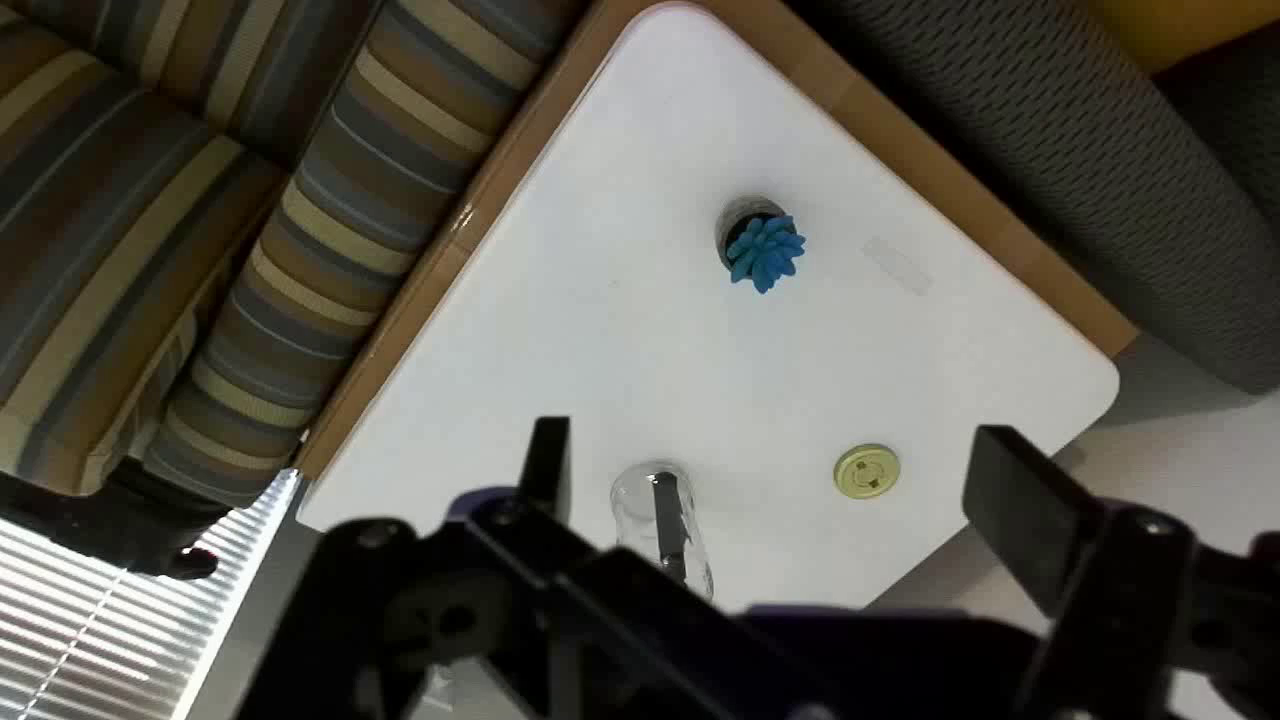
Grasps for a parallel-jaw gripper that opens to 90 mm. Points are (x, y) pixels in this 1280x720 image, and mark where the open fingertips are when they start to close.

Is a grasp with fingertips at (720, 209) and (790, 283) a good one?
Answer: Yes

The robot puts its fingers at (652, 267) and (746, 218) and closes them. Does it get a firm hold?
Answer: No

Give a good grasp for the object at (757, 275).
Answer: [[712, 269], [805, 215]]

